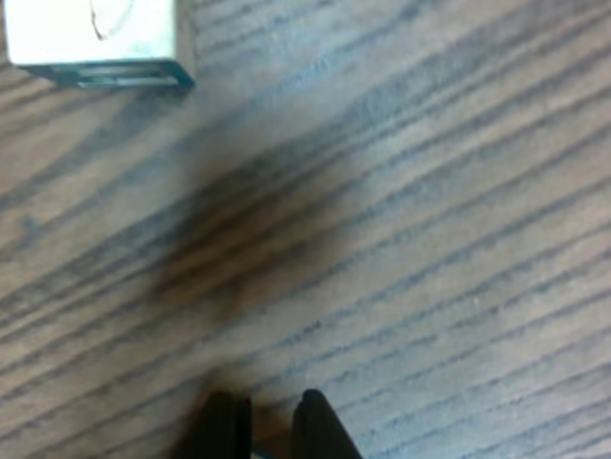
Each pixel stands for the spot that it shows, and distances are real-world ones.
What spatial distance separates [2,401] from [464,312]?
11.7 centimetres

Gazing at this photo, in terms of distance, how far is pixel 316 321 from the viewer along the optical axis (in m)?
0.125

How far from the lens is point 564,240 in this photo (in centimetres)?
12.7

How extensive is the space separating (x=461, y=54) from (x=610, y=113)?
3.7cm

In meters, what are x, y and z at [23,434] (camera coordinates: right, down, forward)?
(-0.072, 0.052, 0.123)

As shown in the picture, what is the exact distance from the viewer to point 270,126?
0.392ft

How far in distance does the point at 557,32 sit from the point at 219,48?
76 millimetres

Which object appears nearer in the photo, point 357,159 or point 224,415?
point 224,415

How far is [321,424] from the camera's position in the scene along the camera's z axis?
7.7 cm

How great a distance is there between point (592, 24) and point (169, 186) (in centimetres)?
10.3

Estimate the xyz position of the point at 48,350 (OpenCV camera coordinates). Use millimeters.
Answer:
(-64, 30, 121)

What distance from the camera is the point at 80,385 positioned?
0.403 feet

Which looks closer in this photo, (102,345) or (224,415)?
(224,415)

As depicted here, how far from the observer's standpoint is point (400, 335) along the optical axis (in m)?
0.127

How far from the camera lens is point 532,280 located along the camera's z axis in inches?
5.04

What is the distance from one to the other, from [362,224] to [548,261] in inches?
1.77

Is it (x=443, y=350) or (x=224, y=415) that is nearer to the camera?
(x=224, y=415)

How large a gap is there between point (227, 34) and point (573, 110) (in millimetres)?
81

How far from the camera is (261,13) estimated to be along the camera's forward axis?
11.6cm

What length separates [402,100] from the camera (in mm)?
121

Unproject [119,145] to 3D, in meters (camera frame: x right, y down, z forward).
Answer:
(-0.044, -0.020, 0.117)
